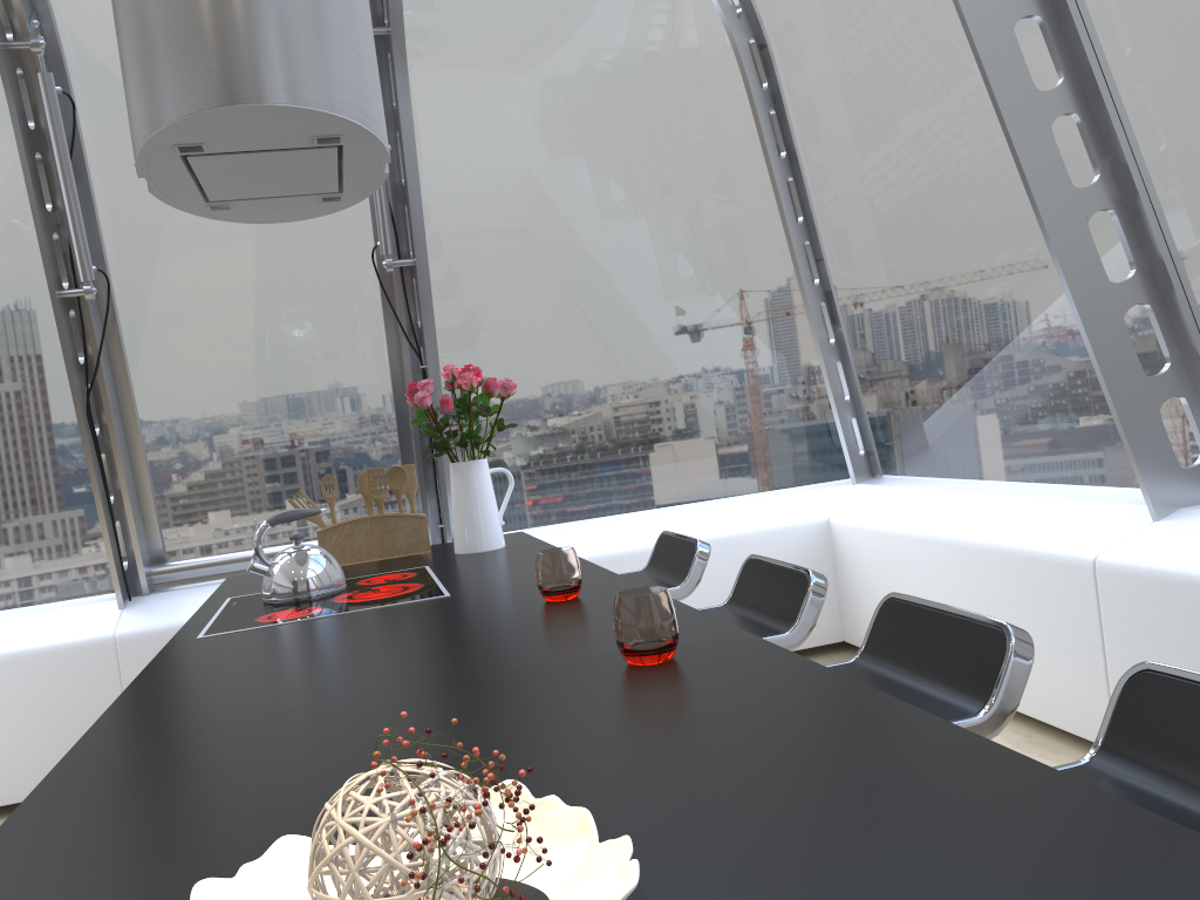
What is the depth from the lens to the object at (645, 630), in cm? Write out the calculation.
Edges: (645, 586), (645, 665)
Real size parallel to the image plane ≈ 11.7 cm
Size in the image = 665 - 586 = 79 px
Focal length ≈ 1040 px
Depth = focal length * real size / size in the image = 1040 * 11.7 / 79 = 154.0 cm
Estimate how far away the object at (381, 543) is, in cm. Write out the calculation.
Edges: (318, 543), (428, 526)
Real size parallel to the image plane ≈ 36.6 cm
Size in the image = sqrt((428 - 318)^2 + (543 - 526)^2) = 111 px
Depth = focal length * real size / size in the image = 1040 * 36.6 / 111 = 342.9 cm
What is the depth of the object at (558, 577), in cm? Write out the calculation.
Edges: (558, 547), (558, 601)
Real size parallel to the image plane ≈ 11.5 cm
Size in the image = 601 - 547 = 54 px
Depth = focal length * real size / size in the image = 1040 * 11.5 / 54 = 221.5 cm
